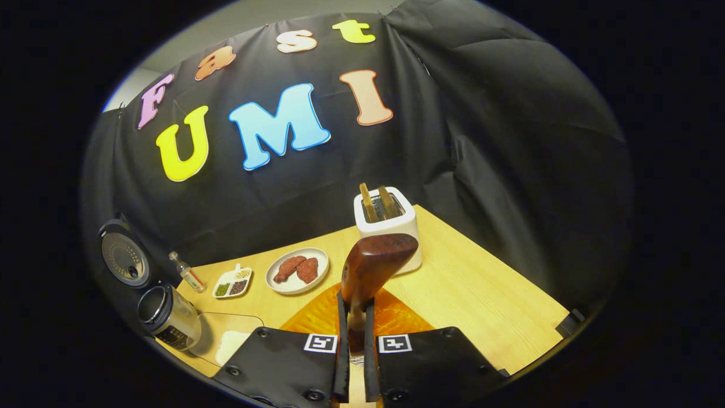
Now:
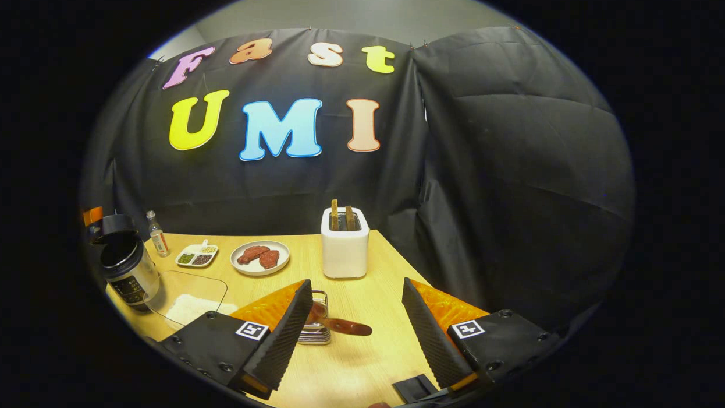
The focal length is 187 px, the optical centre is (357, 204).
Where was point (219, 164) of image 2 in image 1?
[225, 182]
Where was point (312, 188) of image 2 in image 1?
[333, 177]
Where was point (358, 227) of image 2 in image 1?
[400, 210]
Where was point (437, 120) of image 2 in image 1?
[443, 75]
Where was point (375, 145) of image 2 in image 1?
[388, 113]
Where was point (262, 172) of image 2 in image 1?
[274, 175]
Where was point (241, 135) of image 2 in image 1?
[238, 144]
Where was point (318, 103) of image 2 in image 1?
[309, 86]
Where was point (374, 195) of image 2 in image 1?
[403, 167]
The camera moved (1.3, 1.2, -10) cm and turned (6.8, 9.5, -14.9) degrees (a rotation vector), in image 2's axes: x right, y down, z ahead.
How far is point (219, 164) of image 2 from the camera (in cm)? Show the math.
Match in image 1: (225, 182)
Lens distortion: too large to triangulate
Depth by eye ~ 65.0 cm
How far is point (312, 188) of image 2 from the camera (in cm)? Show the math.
Match in image 1: (333, 177)
Lens distortion: small
With the camera's turn undone = (333, 177) rotated by (-6.8, -9.5, 14.9) degrees = (306, 189)
Shift in x = 306 - 312 = -6 px, too small to triangulate
Depth by eye ~ 81.9 cm
